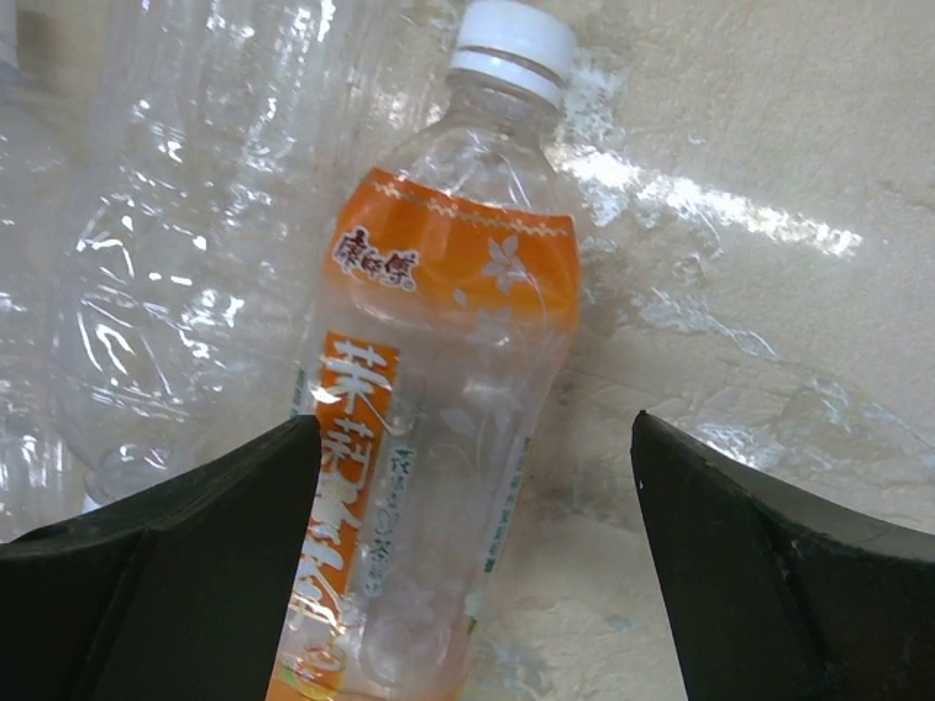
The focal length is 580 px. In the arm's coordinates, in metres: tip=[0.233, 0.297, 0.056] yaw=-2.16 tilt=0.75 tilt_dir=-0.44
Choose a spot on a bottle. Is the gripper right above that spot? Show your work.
Bottle: pixel (446, 322)
Going straight down, the gripper lands at: (474, 427)
Error right in the picture ≈ -0.006 m
Error up in the picture ≈ 0.027 m
Picture right, in the arm's axes = (cos(yaw), sin(yaw)) = (cos(-2.16), sin(-2.16)) = (-0.556, -0.831)
Picture up, in the arm's axes = (-sin(yaw), cos(yaw)) = (0.831, -0.556)
Move = error right × picture right + error up × picture up = -0.006 × (-0.556, -0.831) + 0.027 × (0.831, -0.556) = (0.026, -0.010) m
Target = tip + move = (0.233, 0.297) + (0.026, -0.010) = (0.259, 0.287) m
Distance to move = √(0.026² + (-0.010)²) = 0.028 m
Lined up (within 0.02 m)? 0.028 ≥ 0.02, so no
